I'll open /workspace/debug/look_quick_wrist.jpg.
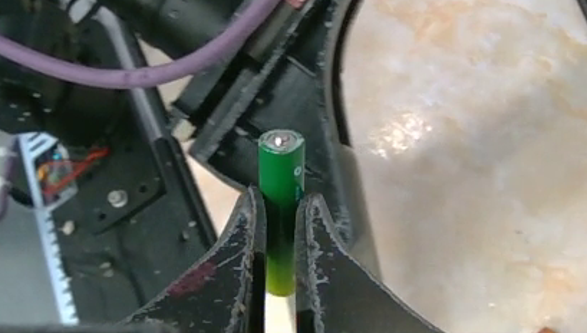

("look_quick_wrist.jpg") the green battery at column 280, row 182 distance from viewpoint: 13.8 cm
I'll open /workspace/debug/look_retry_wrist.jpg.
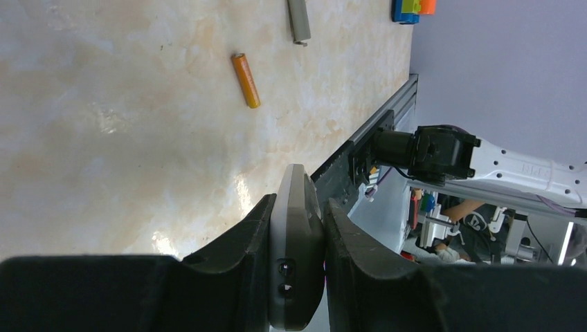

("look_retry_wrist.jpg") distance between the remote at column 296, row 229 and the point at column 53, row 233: 12.7 cm
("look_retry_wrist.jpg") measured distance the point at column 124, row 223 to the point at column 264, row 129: 13.7 cm
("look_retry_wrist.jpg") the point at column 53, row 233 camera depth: 14.6 cm
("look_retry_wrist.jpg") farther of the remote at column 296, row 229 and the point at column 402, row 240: the point at column 402, row 240
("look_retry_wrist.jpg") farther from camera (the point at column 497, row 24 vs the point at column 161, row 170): the point at column 497, row 24
